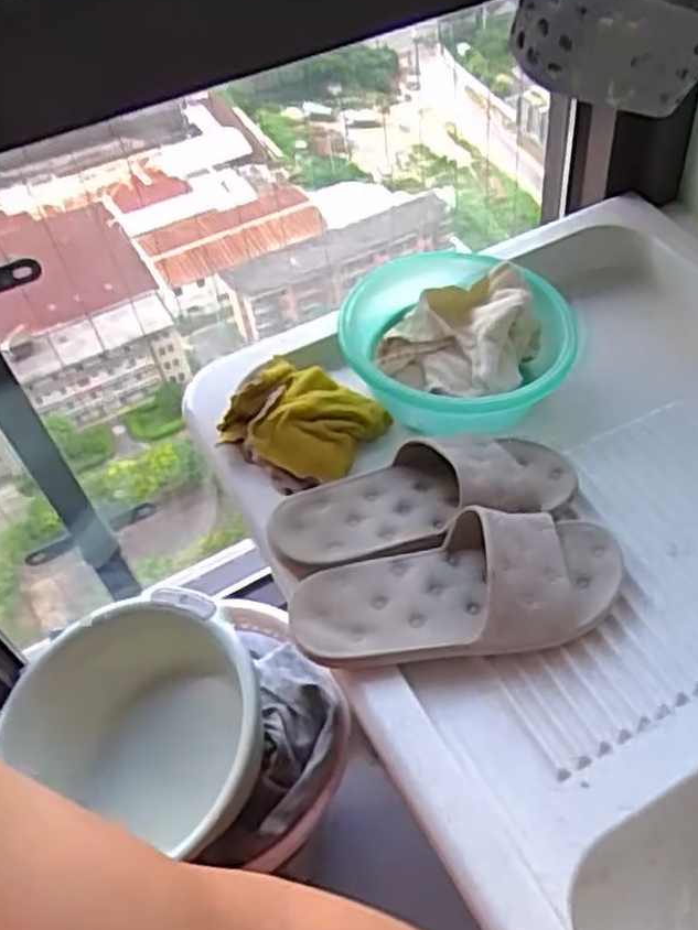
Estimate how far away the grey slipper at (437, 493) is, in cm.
71.4
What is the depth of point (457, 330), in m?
0.806
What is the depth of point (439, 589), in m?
0.622
